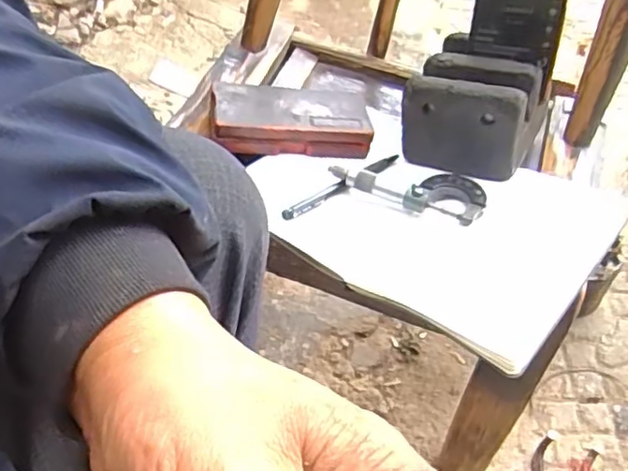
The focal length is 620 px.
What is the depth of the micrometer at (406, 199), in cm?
52.0
